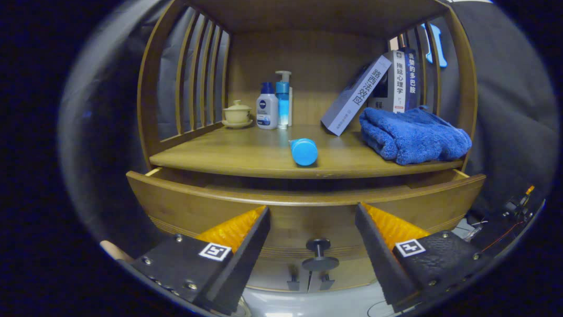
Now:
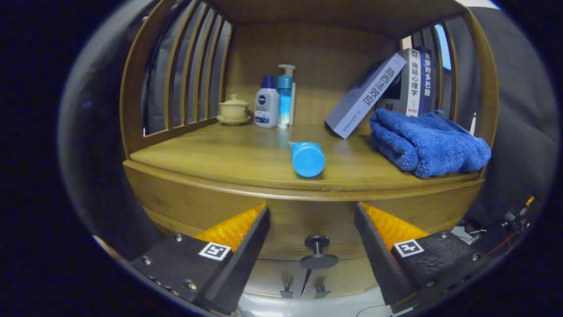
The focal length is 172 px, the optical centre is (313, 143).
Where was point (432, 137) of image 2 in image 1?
[409, 130]
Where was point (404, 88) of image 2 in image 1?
[390, 87]
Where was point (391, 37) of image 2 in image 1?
[380, 39]
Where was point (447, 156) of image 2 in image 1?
[423, 145]
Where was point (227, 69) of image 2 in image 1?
[228, 76]
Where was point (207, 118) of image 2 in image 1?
[213, 123]
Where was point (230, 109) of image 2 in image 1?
[233, 114]
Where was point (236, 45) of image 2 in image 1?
[235, 54]
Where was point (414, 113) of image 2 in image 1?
[401, 109]
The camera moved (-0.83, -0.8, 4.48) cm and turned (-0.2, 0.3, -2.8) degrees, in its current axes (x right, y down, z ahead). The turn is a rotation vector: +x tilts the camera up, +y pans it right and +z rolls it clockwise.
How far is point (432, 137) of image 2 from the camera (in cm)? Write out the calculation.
In image 1: (409, 130)
Lens distortion: too large to triangulate
Estimated depth ≈ 17.4 cm
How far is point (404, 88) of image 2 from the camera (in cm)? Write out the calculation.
In image 1: (390, 87)
Lens distortion: too large to triangulate
Estimated depth ≈ 33.2 cm
